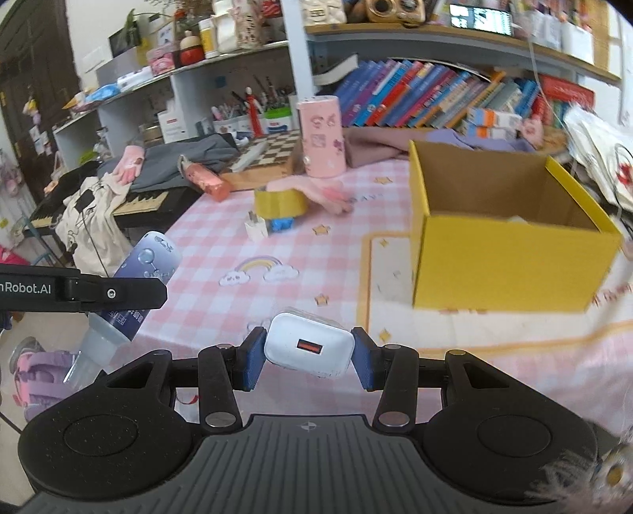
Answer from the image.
Q: Which is further into the scene, the white charger at (309, 350) or the yellow box at (503, 261)?
A) the yellow box
B) the white charger
A: A
Q: How far is the spot at (96, 263) from where the picture was taken?
A) 37.6 centimetres
B) 20.7 centimetres
C) 68.3 centimetres
A: C
Q: What's the camera depth reading for the spot at (326, 411)?
A) 27.4 centimetres
B) 46.0 centimetres
A: A
